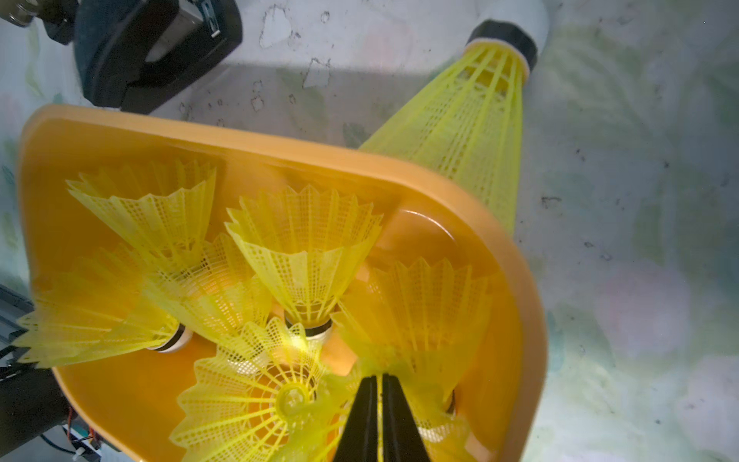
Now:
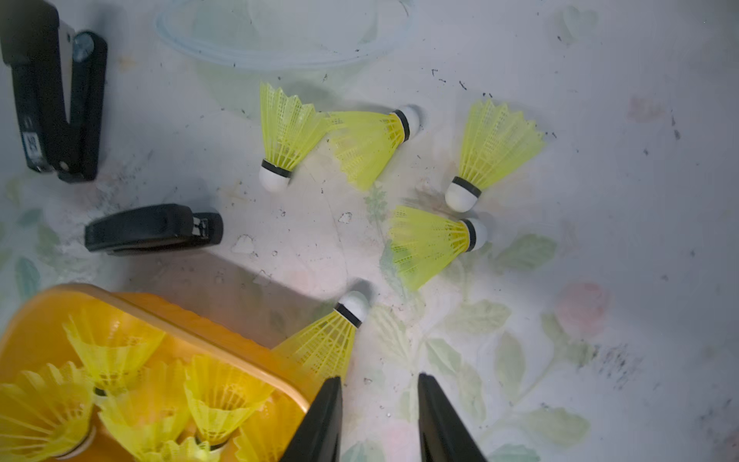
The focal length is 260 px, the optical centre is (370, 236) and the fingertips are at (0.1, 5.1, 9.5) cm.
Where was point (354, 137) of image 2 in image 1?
out of view
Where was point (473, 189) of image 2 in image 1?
out of view
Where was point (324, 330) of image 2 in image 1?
[458, 76]
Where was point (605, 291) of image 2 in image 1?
out of view
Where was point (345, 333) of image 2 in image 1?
[508, 74]
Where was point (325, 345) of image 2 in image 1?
[469, 97]
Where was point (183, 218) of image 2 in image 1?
out of view
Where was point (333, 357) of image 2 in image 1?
[496, 116]
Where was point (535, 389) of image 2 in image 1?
out of view
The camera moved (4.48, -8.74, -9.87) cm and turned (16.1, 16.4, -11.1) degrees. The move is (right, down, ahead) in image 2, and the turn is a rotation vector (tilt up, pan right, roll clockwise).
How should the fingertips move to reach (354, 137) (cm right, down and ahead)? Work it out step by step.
Same point in image 1: out of view, so can't triangulate
Depth by eye ≈ 23.2 cm
Right of the camera ≈ -1.5 cm
Down from the camera ≈ -8.3 cm
From the fingertips = (right, down, depth) − fingertips = (-1.5, -8.3, 23.2) − (0.1, 5.1, 9.5) = (-1.6, -13.4, 13.7) cm
Between the fingers? no
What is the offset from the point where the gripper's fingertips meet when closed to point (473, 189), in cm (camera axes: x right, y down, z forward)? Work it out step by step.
Same point in image 1: out of view, so can't triangulate
Depth by eye ≈ 21.9 cm
Right of the camera ≈ 8.6 cm
Down from the camera ≈ -3.7 cm
From the fingertips = (right, down, depth) − fingertips = (8.6, -3.7, 21.9) − (0.1, 5.1, 9.5) = (8.5, -8.8, 12.4) cm
Between the fingers? no
